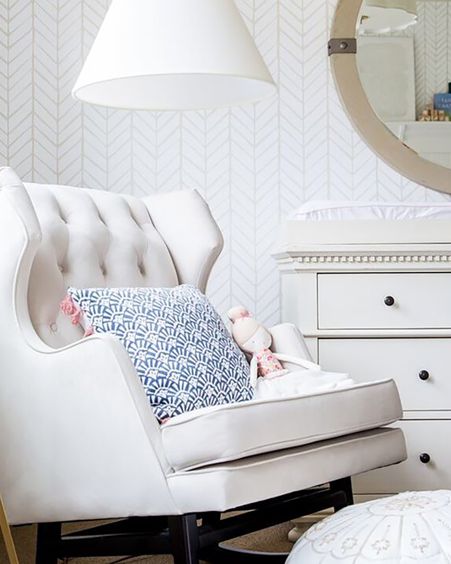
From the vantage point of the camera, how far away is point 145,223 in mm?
2565

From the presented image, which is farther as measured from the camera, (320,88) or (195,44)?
(320,88)

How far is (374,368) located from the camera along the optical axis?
2658 millimetres

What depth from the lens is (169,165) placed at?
317 cm

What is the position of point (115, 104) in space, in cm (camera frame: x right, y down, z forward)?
(-25, -40, 214)

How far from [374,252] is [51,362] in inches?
43.7

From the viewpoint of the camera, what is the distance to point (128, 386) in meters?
1.77

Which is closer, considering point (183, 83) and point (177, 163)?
point (183, 83)

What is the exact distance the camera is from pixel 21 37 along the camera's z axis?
312 centimetres

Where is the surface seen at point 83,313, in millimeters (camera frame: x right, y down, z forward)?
(-317, 71, 2105)

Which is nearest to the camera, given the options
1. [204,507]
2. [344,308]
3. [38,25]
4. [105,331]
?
[204,507]

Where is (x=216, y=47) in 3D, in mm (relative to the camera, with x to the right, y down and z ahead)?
(-18, -456, 1831)

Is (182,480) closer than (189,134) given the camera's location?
Yes

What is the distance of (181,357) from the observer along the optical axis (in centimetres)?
204

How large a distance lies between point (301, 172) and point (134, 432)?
162cm

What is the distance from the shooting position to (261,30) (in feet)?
10.4

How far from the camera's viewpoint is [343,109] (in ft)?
10.4

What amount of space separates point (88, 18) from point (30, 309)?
1.39 meters

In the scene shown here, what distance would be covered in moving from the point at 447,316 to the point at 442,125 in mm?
795

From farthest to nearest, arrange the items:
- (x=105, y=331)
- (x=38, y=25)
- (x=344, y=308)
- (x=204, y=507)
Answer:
(x=38, y=25) → (x=344, y=308) → (x=105, y=331) → (x=204, y=507)

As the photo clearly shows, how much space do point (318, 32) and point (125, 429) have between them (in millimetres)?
1868

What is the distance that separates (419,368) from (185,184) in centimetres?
103

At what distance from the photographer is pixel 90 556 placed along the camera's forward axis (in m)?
2.02
